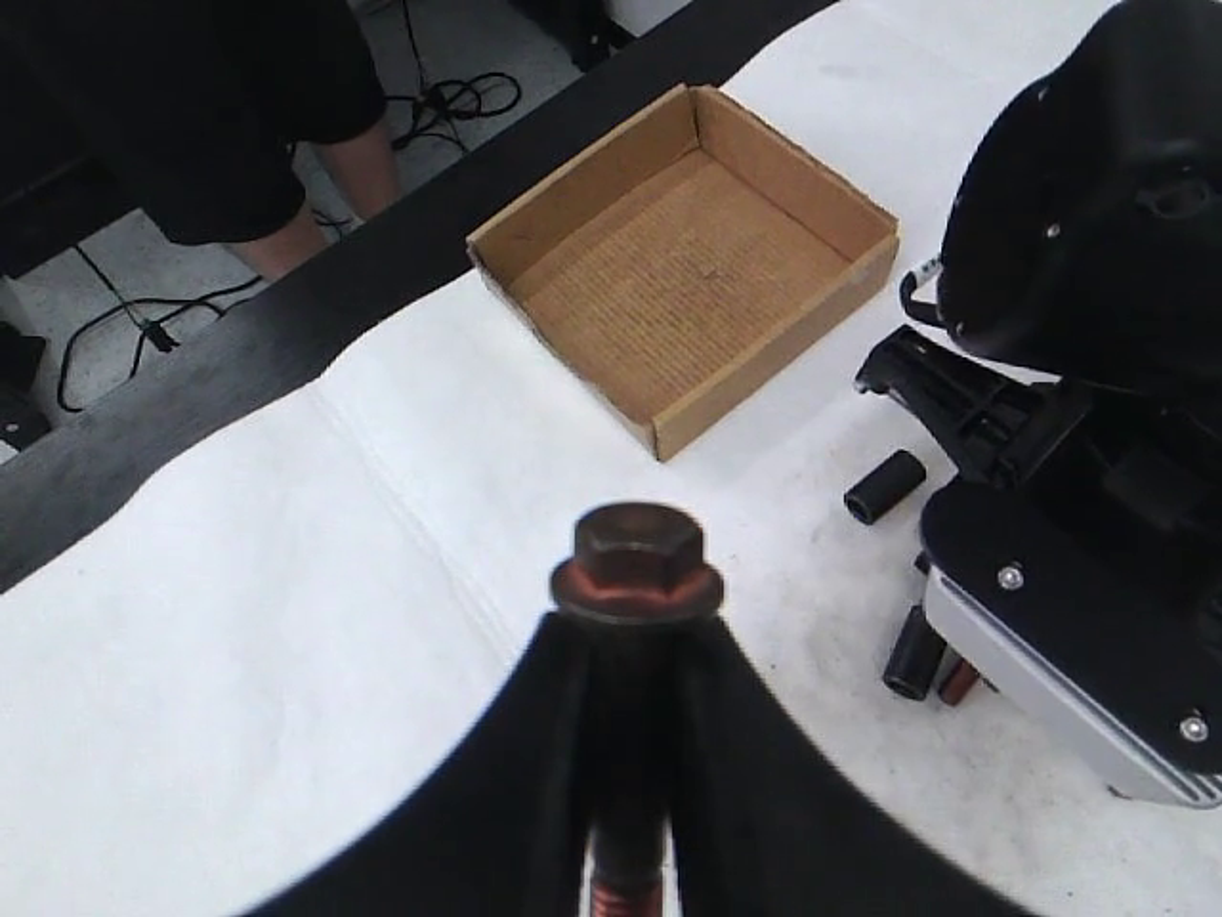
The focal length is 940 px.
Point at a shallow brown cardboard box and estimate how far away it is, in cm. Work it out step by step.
Location: (688, 270)
Opposite edges: (558, 357), (809, 154)
Size in the image = √((809 − 558)² + (357 − 154)²) = 323 px
Real size ≈ 16.3 cm
Distance = focal length × real size / size in the image = 940 × 16.3 / 323 = 47.4 cm
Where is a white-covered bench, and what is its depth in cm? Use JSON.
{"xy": [384, 574], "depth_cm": 44.0}
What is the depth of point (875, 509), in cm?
40.6
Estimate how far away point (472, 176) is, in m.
0.56
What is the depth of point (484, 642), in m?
0.42
